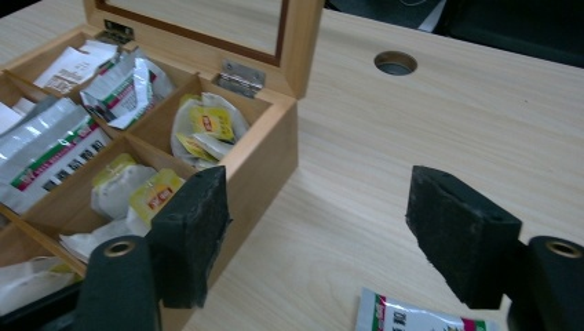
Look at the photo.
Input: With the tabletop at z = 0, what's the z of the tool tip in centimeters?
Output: about 11.5 cm
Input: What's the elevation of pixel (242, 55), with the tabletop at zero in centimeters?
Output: about 8.8 cm
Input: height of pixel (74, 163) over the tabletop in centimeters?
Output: about 6.6 cm
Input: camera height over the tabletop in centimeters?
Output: about 20.8 cm
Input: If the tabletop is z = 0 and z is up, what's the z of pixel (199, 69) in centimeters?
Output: about 7.5 cm
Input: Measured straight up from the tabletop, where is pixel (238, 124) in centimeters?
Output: about 5.2 cm
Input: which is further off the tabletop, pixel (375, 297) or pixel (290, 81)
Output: pixel (290, 81)
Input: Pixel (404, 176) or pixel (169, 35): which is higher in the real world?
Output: pixel (169, 35)
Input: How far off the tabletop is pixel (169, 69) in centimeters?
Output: about 7.1 cm
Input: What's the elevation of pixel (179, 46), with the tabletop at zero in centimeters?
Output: about 8.1 cm
